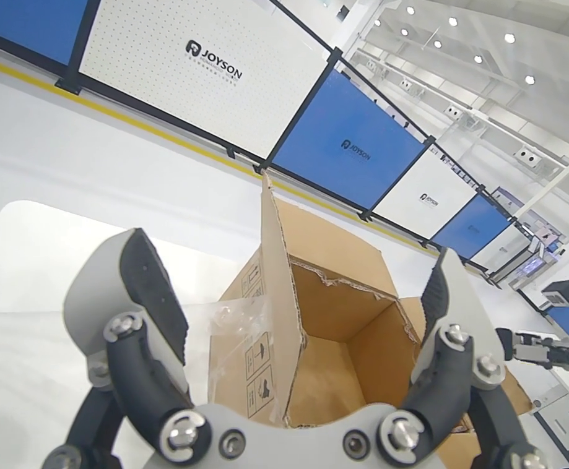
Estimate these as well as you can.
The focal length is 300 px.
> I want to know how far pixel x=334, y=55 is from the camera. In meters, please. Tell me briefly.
2.22 m from the camera.
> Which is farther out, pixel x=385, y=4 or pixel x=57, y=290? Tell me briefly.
Farther: pixel x=385, y=4
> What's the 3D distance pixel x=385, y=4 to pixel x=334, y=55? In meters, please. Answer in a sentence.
The distance is about 7.30 m.
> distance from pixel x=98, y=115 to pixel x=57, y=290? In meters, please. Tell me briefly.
Best guess: 1.91 m.
